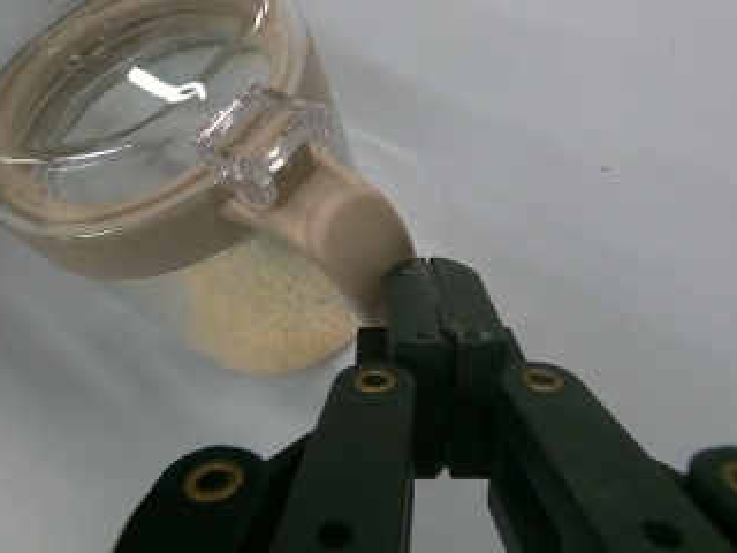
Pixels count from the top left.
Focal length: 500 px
Measure the point at x=646, y=422 to the point at x=413, y=104, straight line. Answer in centimetres. -> 15.4
Tell me which of the point at x=413, y=104 and the point at x=438, y=468 sits nearer to the lens. -> point at x=438, y=468
How far into the scene is the point at x=295, y=153, counting from the camera? Answer in centimetres. -> 8.6
What's the z-distance of the point at x=406, y=411 from the camera? Answer in centimetres. -> 6.4
Okay, the point at x=277, y=231 versus the point at x=646, y=422: which one's closer to the camera? -> point at x=277, y=231
what depth is the point at x=666, y=369 at
Answer in centimetres. -> 14.7
